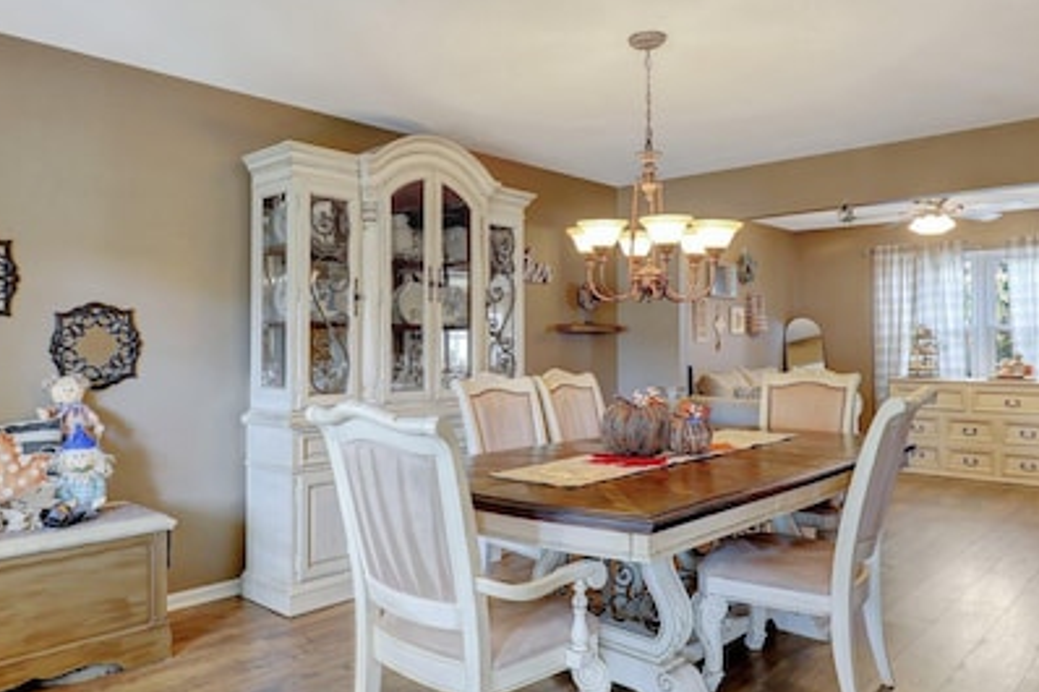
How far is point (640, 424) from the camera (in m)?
2.93
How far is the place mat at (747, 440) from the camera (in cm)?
344.7
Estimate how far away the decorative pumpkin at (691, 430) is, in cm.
297.2
